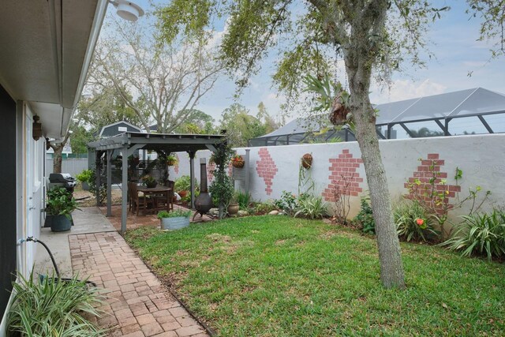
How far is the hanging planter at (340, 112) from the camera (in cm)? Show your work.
Opposite edges: (342, 96), (336, 126)
Physical size ~ 39.0 cm
Size in the image = sqrt((342 - 336)**2 + (126 - 96)**2) = 31 px
Focal length ~ 320 px
Depth = focal length * physical size / size in the image = 320 * 39.0 / 31 = 402.6 cm
